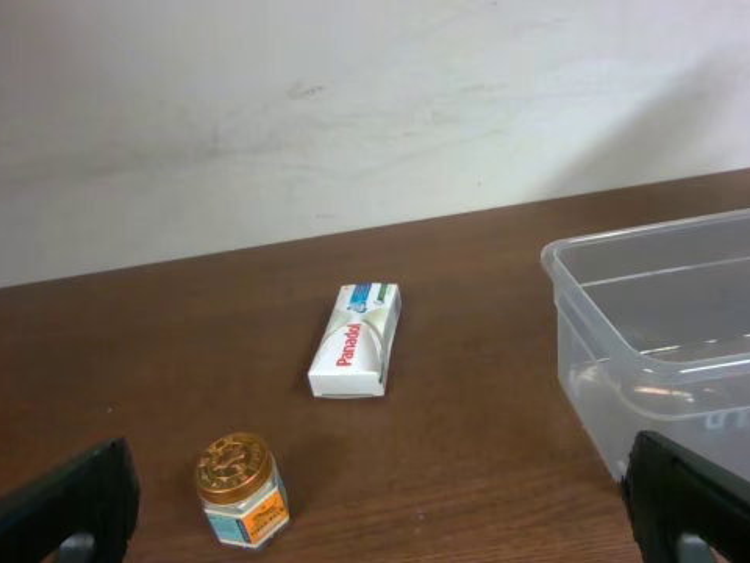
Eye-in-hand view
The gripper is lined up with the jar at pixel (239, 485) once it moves 7.1 cm to the left and 12.6 cm down.
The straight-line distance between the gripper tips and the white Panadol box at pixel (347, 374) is 25.8 cm.
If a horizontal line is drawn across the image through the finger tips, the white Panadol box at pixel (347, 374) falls above it.
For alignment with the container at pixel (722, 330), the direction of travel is right.
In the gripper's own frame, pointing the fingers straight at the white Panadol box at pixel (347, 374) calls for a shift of 2.6 cm to the left and 13.9 cm down.
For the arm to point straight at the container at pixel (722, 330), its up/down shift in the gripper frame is 11.1 cm down.
